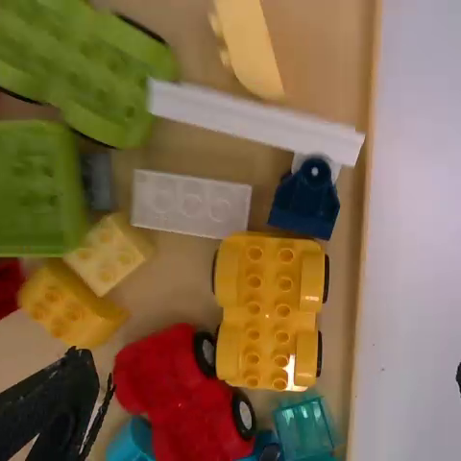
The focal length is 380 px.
Query: quick one: does the small yellow block at (114, 249) move right or left to get to the black wheel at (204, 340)? Format: JSON
Result: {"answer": "right"}
Query: Consider the dark blue block at (306, 204). Is the small yellow block at (114, 249) to its right or its left in the image? Format: JSON
Result: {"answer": "left"}
Query: What vertical direction in the picture is the black wheel from the small yellow block at (114, 249), up or down? Format: JSON
Result: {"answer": "down"}
Query: In the image, going from the dark blue block at (306, 204) to the black wheel, is the direction up or down? Format: JSON
Result: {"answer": "down"}
